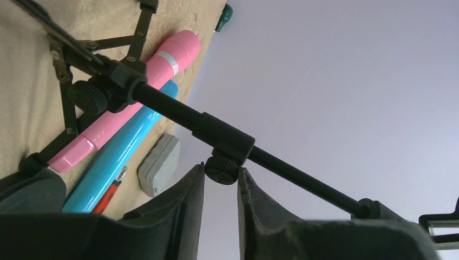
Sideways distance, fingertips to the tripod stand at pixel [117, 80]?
left 6.5 centimetres
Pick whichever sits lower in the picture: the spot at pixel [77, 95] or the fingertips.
the fingertips
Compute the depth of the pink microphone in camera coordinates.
roughly 29.6 centimetres
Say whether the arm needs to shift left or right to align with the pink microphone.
left
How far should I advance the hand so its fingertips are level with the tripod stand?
roughly 4.0 centimetres
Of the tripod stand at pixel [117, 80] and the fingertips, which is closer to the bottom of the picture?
the fingertips
